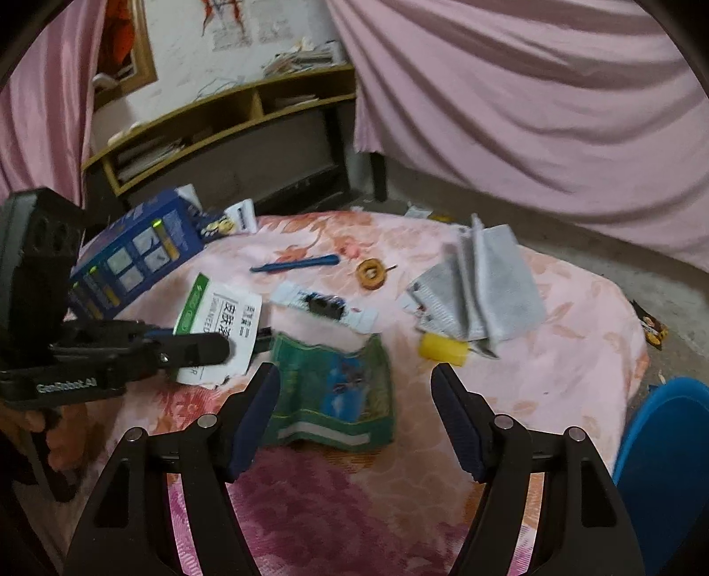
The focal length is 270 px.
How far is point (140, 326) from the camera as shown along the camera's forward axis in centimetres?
14.4

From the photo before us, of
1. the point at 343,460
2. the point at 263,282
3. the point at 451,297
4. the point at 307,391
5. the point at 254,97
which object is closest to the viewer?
the point at 343,460

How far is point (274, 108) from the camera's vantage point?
2.642 feet

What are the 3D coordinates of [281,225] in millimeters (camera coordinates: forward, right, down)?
(301, -81, -81)

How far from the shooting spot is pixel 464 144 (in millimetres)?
762

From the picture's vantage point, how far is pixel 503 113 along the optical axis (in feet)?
2.000

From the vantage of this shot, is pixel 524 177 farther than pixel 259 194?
No

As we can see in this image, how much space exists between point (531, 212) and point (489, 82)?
1.632ft

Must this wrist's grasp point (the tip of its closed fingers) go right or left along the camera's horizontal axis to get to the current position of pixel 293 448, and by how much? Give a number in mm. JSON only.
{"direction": "left", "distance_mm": 29}

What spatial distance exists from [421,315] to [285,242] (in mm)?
159

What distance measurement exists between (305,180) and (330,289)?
1271 millimetres

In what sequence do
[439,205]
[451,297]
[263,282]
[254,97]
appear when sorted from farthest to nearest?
1. [439,205]
2. [254,97]
3. [263,282]
4. [451,297]

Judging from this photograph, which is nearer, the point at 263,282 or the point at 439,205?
the point at 263,282

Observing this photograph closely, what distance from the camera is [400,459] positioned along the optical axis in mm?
109

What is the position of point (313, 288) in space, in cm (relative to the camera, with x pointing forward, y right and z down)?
(21.5, -3.0, -0.6)

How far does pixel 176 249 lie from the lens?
25.3cm

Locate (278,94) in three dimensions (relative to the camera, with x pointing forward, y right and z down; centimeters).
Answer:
(78.8, -27.5, -75.5)

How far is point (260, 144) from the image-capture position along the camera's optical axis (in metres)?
1.083

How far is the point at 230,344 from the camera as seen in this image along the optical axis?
0.485 ft

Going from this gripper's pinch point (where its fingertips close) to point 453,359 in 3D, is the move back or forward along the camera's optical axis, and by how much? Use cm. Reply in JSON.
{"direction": "forward", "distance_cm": 1.9}

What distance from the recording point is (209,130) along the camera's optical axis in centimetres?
77.3

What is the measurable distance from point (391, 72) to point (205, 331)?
104.6 centimetres

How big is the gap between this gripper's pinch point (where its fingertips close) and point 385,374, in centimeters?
2.1

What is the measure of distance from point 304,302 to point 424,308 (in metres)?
0.087

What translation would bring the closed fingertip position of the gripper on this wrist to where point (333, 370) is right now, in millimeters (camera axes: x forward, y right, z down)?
(20, -11, 5)

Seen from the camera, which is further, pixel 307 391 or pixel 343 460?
pixel 307 391

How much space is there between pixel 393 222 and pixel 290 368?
177mm
